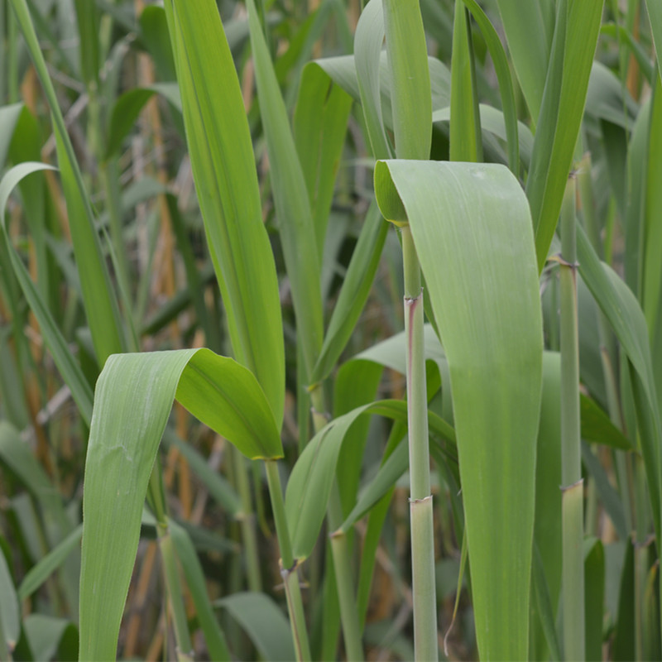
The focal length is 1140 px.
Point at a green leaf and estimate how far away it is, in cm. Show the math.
Pixel: (319, 140)
Endpoints: (316, 65), (321, 254)
Apparent span = √((321 - 316)² + (254 - 65)²) = 189 px
Real span ≈ 9.0 cm
Depth = focal length · real span / apparent span = 1140 · 9.0 / 189 = 54.3 cm
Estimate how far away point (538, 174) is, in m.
0.44
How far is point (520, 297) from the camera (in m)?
0.37
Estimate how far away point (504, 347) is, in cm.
36.8
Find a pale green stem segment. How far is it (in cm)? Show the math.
Pixel: (247, 522)
Endpoints: (233, 446), (258, 592)
Apparent span = √((258 - 233)² + (592 - 446)²) = 148 px
Real span ≈ 10.0 cm
Depth = focal length · real span / apparent span = 1140 · 10.0 / 148 = 77.0 cm
